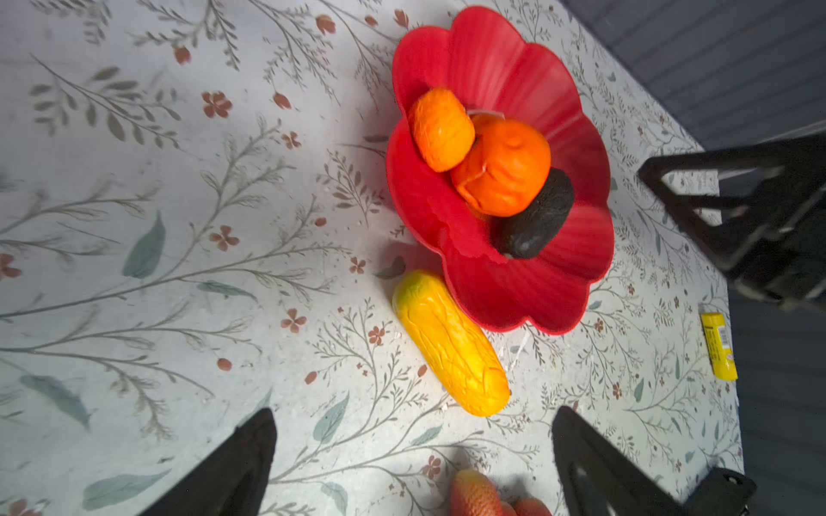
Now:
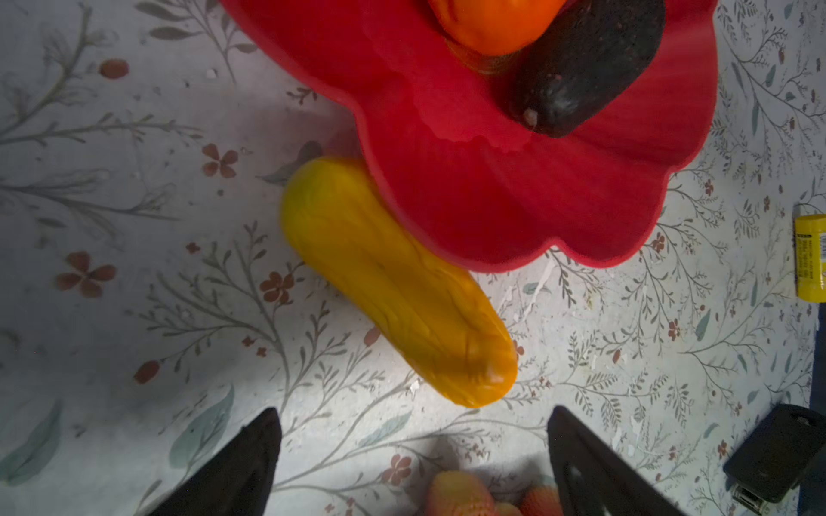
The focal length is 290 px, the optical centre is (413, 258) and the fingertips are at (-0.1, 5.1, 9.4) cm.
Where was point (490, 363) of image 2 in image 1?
[496, 384]
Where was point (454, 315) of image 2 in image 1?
[477, 355]
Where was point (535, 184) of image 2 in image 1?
[516, 283]
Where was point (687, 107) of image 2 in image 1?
[598, 246]
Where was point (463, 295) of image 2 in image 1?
[481, 344]
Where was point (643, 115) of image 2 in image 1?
[575, 247]
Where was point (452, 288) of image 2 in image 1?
[476, 340]
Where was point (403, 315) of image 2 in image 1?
[449, 353]
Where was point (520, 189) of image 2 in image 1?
[507, 286]
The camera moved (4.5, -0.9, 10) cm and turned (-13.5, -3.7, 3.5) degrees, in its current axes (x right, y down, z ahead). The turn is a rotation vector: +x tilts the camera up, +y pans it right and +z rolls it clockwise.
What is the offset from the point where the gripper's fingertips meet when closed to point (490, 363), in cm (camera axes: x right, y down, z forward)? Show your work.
Same point in image 1: (496, 384)
Lens distortion: small, but non-square pixels can throw off triangulation
Estimated depth ≈ 11.3 cm
Right of the camera ≈ 3.0 cm
Down from the camera ≈ 3.8 cm
Offset = (right, down, depth) − fingertips = (3.0, 3.8, 11.3) − (-0.1, 5.1, 9.4) = (3.1, -1.3, 1.9) cm
Is that point where the fingertips would close? no
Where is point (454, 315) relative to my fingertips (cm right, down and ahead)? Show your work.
Same point in image 1: (477, 355)
Lens distortion: small
Corrected for the turn = (477, 355) rotated by (13.5, 3.7, -3.5) degrees = (497, 280)
Shift in x = 497 − 454 = 43 px
Pixels from centre = 497 − 413 = 84 px
Depth = (focal length × move right − pixels from centre × move ahead) / shift = (290 × 4.5 − 84 × 10) / 43 = (1305 − 840) / 43 = 465 / 43 = 10.8 cm
Right of the camera = (x − centre x) × depth / focal length = (454 − 413) × 10.8 / 290 = 1.5 cm
Down from the camera = (y − centre y) × depth / focal length = (315 − 258) × 10.8 / 290 = 2.1 cm
Offset = (right, down, depth) − fingertips = (1.5, 2.1, 10.8) − (-0.1, 5.1, 9.4) = (1.6, -3.0, 1.4) cm
Is that point where the fingertips would close? no
